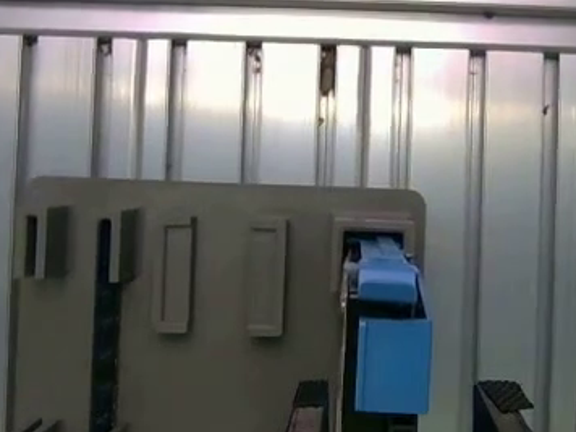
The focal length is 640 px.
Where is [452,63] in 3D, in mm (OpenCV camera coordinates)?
(88, -81, 331)

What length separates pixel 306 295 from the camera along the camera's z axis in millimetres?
336

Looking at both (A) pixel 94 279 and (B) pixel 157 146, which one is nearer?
(A) pixel 94 279

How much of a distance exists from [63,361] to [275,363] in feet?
0.36

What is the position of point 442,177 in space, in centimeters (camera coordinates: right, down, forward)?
(8.2, -2.1, 33.6)

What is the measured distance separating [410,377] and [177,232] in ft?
0.59

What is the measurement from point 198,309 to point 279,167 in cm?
8.4

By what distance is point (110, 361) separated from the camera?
341 mm

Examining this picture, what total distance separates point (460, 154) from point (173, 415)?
0.660ft

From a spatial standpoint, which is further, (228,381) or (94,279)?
(228,381)

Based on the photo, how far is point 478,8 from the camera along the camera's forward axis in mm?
329

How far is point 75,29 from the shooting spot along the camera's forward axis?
34.9 cm

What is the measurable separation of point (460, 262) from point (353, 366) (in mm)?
169

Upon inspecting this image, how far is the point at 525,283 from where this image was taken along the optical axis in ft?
1.10

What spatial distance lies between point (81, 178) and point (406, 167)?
6.69 inches

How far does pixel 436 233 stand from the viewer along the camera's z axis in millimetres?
338

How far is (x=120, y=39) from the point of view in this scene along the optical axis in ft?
1.14

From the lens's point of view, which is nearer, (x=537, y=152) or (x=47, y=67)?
(x=537, y=152)

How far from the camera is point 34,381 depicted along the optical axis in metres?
0.35

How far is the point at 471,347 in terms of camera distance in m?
0.34

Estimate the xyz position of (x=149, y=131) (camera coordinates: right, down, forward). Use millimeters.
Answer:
(-73, -45, 348)
